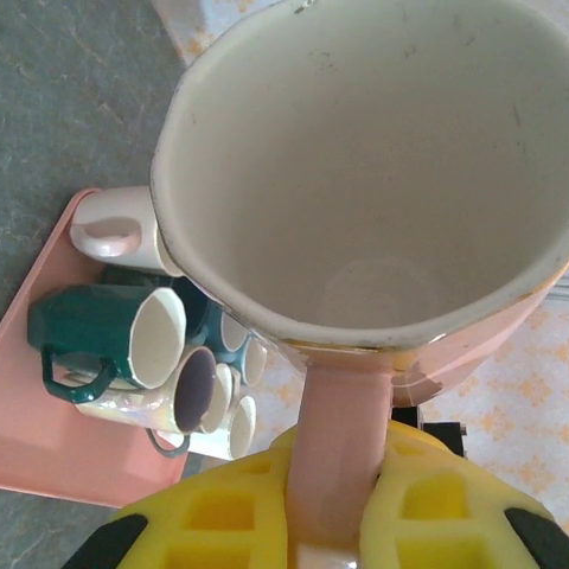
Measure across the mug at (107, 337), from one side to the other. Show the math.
Actual size ≈ 8.7 cm
Edges: (97, 284), (118, 386)
Size in pixels = √((118 - 97)² + (386 - 284)²) = 104 px
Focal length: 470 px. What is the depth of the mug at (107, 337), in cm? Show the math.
Distance = focal length × actual size / size in pixels = 470 × 8.7 / 104 = 39.3 cm
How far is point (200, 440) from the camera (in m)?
0.561
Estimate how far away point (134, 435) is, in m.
0.558
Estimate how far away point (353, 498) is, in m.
0.073
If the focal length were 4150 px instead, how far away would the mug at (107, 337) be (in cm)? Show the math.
Distance = focal length × actual size / size in pixels = 4150 × 8.7 / 104 = 347.2 cm
